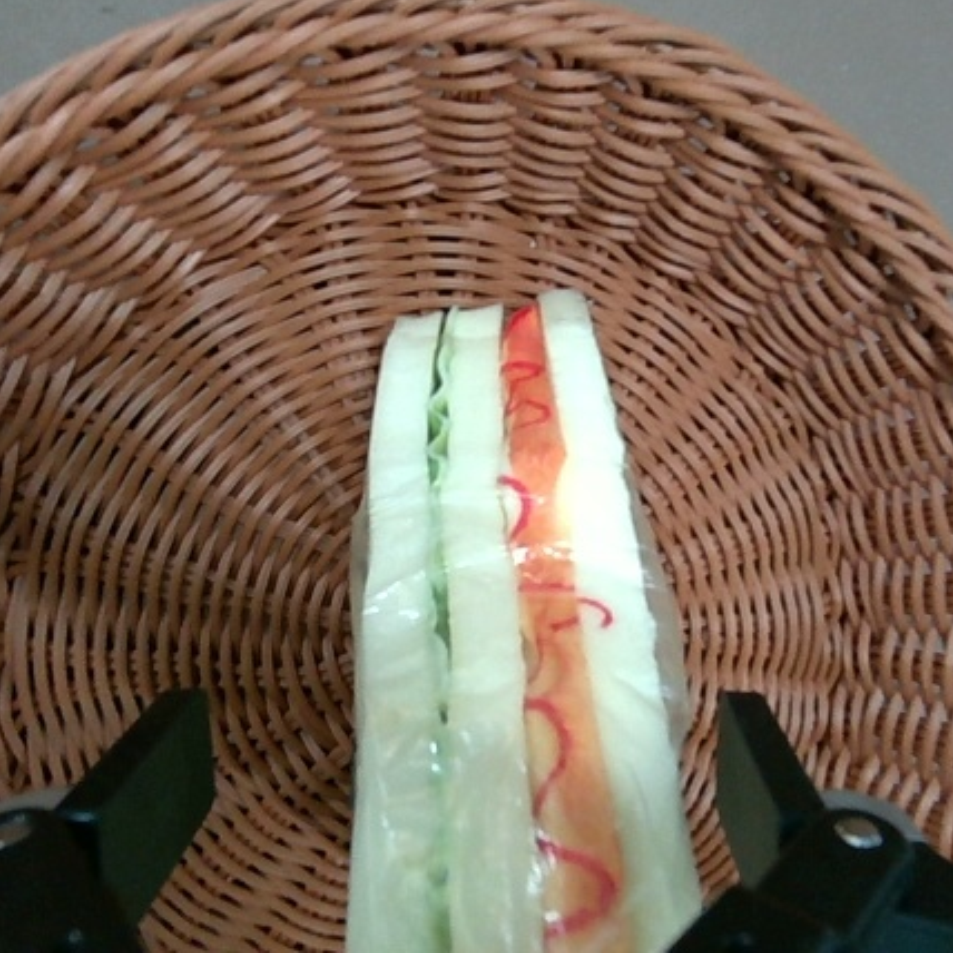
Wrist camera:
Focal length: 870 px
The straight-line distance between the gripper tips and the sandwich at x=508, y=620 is 3 cm.
